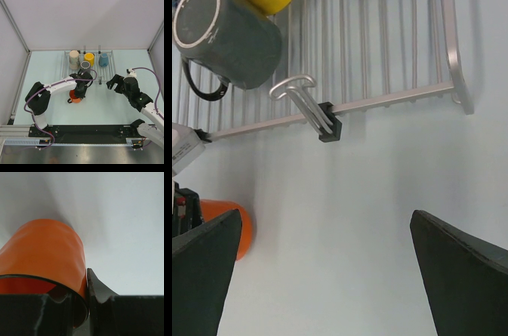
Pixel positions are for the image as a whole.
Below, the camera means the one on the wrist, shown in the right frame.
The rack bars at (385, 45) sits 10.1 inches from the gripper's fingertips.
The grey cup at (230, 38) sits 9.4 inches from the gripper's fingertips.
